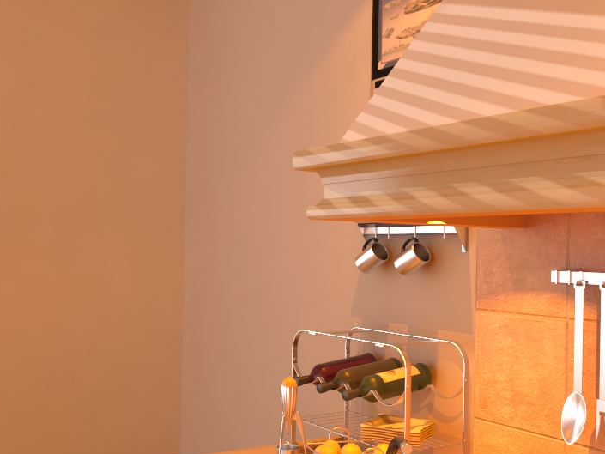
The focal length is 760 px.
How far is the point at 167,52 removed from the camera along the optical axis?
3.48 metres

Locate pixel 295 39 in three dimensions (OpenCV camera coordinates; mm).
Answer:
(-25, -682, 2781)

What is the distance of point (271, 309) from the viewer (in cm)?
286

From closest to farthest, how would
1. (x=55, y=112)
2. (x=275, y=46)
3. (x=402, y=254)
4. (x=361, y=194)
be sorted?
(x=361, y=194) < (x=402, y=254) < (x=275, y=46) < (x=55, y=112)

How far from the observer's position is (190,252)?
3.46m

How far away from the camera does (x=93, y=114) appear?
329 centimetres

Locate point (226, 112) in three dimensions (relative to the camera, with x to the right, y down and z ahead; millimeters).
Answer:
(-322, -480, 3212)

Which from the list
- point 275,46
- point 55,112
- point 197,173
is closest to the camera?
point 275,46

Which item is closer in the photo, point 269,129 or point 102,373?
point 269,129

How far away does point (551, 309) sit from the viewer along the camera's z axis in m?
1.63

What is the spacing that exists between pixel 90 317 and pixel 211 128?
97 cm

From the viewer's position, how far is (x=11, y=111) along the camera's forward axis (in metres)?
3.10

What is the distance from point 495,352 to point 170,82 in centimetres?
224

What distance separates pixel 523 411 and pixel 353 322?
830mm

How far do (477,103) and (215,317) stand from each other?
7.29ft

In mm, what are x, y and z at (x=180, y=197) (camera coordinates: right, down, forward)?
(-562, -134, 3506)

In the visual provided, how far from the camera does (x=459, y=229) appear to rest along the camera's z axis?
2028mm

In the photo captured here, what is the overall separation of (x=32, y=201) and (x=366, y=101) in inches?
60.2

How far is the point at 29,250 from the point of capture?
10.2 feet

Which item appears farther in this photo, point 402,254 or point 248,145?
point 248,145

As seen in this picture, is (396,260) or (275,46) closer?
(396,260)

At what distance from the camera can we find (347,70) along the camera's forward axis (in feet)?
8.24

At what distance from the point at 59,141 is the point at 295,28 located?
1.14 metres
